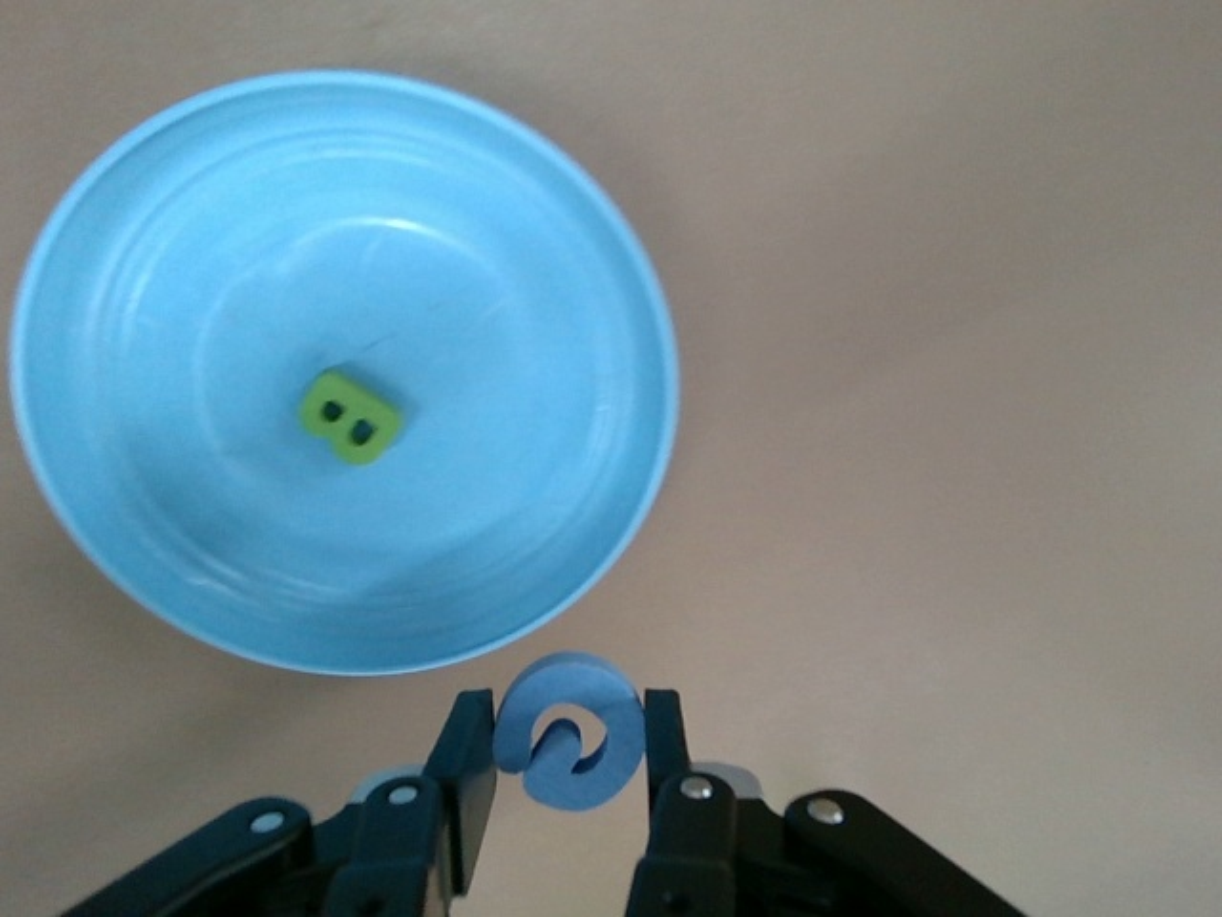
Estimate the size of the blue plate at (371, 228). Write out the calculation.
Actual size ≈ 19.4 cm
Edge pixels: (12, 372), (676, 372)
Apparent size = 676 - 12 = 664 px
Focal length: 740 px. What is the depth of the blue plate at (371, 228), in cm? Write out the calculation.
Distance from the camera = focal length · actual size / apparent size = 740 · 19.4 / 664 = 21.6 cm
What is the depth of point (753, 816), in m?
0.116
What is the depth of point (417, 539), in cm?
27.1
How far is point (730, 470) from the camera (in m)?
0.299
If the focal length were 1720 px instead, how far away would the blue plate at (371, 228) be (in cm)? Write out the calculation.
Distance from the camera = focal length · actual size / apparent size = 1720 · 19.4 / 664 = 50.3 cm
